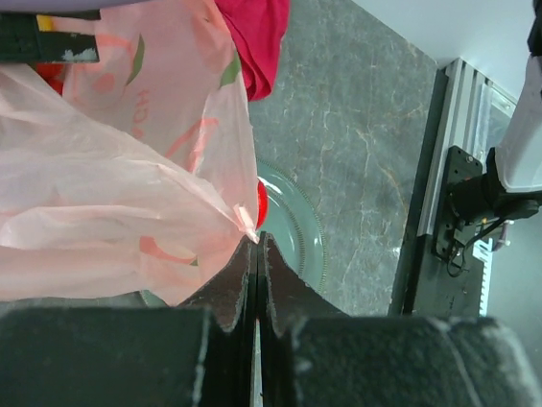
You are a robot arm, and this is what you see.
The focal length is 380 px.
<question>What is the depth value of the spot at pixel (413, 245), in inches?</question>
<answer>Depth: 21.6 inches.</answer>
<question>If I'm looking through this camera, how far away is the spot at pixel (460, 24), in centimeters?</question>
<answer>65.1 centimeters, roughly.</answer>
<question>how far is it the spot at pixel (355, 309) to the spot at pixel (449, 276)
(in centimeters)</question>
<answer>About 16.9 centimeters, straight-line.</answer>
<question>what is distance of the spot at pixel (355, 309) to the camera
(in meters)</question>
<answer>Roughly 0.467 meters from the viewpoint.</answer>
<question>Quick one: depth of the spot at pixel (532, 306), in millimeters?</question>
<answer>I'd say 599 millimeters.</answer>
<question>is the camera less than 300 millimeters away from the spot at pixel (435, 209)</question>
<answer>no</answer>
